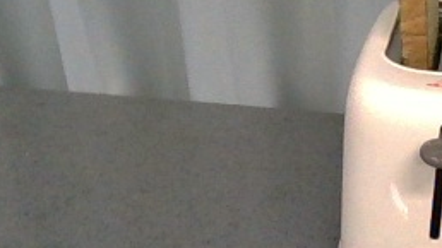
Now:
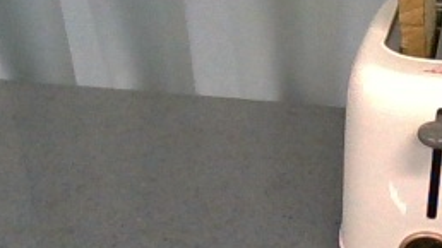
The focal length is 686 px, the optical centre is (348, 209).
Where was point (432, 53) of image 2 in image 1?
[435, 63]
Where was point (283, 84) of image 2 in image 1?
[280, 90]
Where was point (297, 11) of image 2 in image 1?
[294, 14]
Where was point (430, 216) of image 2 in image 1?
[433, 237]
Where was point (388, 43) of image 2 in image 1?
[388, 54]
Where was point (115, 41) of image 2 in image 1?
[107, 46]
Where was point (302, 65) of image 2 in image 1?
[300, 71]
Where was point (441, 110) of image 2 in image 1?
out of view
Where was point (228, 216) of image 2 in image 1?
[223, 230]
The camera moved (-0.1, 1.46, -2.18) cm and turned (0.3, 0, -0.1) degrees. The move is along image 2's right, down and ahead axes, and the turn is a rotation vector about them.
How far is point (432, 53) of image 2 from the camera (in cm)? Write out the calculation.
Match in image 1: (435, 63)
Lens distortion: small
With the camera's turn undone = (435, 63) rotated by (-0.3, 0, 0.1) degrees = (435, 67)
Parallax in y = 67 - 53 = 14 px
Pixels from centre = 67 - 209 = -142 px
Depth = (focal length * move down - pixels from centre * move ahead) / parallax = (686 * 1.46 - (-142) * (-2.18)) / 14 = (1001.56 - 309.56) / 14 = 692 / 14 = 49.4 cm
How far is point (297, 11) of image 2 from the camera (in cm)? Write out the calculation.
Match in image 1: (294, 14)
Lens distortion: small
With the camera's turn undone = (294, 14) rotated by (-0.3, 0, 0.1) degrees = (294, 18)
Parallax in y = 18 - 11 = 7 px, too small to triangulate
Depth by eye ~ 74.4 cm
